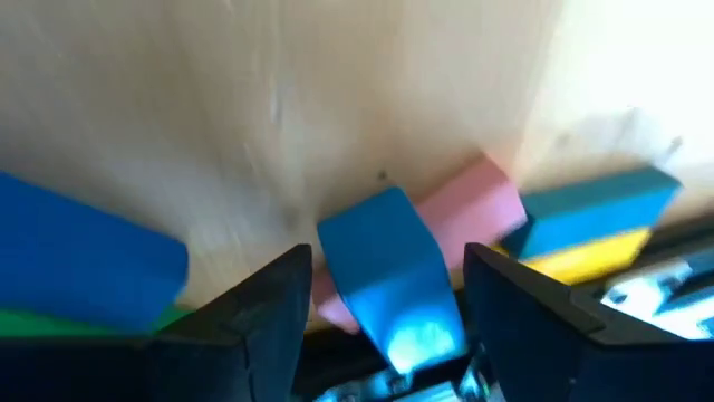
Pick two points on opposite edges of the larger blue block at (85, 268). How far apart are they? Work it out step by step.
Actual span ≈ 2.7 cm
Opposite edges: (76, 320), (96, 210)
Span in the image = √((96 − 76)² + (320 − 210)²) = 112 px
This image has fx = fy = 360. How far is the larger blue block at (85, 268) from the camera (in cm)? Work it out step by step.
Depth = focal length × actual span ÷ span in the image = 360 × 2.7 ÷ 112 = 8.7 cm
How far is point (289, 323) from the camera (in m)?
0.078
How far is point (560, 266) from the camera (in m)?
0.160
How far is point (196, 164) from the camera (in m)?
0.095
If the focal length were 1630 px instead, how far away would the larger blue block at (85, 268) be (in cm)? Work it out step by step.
Depth = focal length × actual span ÷ span in the image = 1630 × 2.7 ÷ 112 = 39.3 cm
